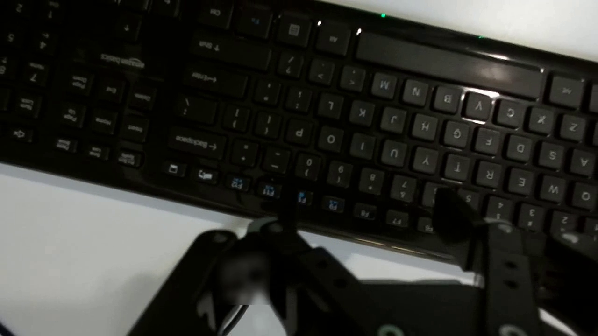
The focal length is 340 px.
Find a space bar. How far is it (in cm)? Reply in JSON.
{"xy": [448, 63], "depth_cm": 20.2}
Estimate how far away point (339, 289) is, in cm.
8.4
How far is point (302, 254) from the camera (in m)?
0.10
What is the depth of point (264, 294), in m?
0.12
